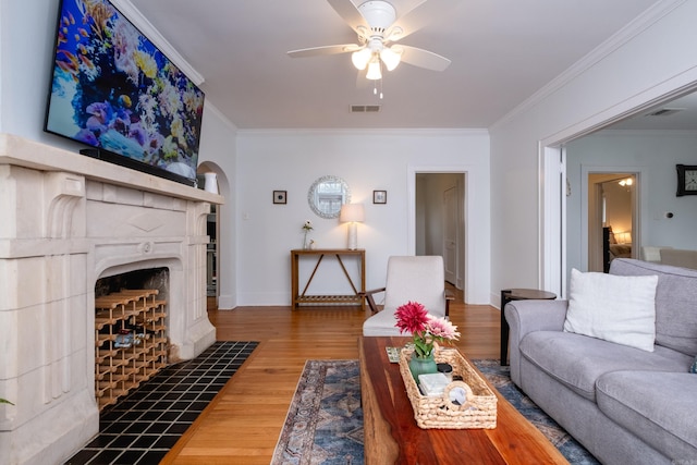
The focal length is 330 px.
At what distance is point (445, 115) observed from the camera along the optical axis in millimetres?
4195

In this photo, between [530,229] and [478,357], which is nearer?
[478,357]

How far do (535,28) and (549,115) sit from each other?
1232 millimetres

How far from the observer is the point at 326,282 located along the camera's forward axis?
4820mm

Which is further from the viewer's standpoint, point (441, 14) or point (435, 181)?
point (435, 181)

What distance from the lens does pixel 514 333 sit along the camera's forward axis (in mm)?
2189

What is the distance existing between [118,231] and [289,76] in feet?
6.64

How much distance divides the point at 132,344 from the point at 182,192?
1134 mm

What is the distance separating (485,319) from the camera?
3.99 m

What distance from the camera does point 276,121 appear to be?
172 inches

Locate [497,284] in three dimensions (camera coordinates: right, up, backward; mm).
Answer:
(2093, -736, -4598)

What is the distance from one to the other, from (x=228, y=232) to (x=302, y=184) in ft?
4.11

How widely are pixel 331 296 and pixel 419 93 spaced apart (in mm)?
2862

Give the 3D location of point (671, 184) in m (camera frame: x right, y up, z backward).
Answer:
(4.68, 0.69, -4.73)

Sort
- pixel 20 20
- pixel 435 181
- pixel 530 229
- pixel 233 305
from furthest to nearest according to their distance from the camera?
pixel 435 181
pixel 233 305
pixel 530 229
pixel 20 20

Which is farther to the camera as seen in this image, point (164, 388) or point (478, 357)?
point (478, 357)

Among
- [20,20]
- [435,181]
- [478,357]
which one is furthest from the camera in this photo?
[435,181]

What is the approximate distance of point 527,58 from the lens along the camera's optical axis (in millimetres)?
2807

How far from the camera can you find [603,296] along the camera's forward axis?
1.96m

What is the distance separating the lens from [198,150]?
327 centimetres

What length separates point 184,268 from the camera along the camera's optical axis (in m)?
2.76

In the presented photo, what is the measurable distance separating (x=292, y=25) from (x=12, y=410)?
2.62 meters

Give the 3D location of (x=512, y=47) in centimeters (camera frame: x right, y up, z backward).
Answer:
(132, 149, -263)
